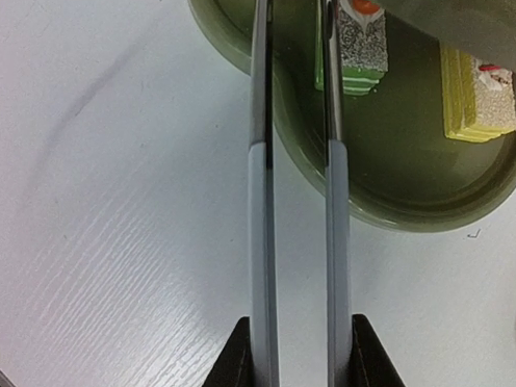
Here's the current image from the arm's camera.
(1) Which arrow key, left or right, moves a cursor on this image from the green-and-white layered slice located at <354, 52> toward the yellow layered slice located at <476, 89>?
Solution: right
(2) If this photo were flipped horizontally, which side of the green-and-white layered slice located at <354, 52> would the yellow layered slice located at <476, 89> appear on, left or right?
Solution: left
